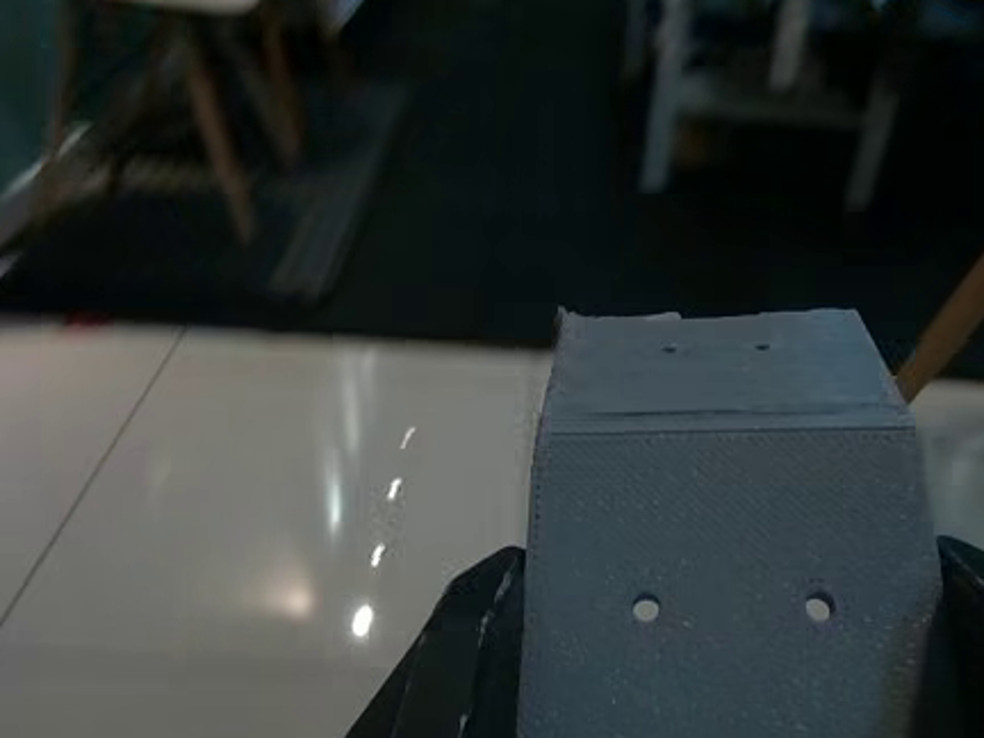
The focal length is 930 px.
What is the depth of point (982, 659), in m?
0.09
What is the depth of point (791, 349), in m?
0.12
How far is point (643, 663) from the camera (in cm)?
9.5
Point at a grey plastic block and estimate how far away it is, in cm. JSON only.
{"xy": [739, 666], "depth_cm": 9.4}
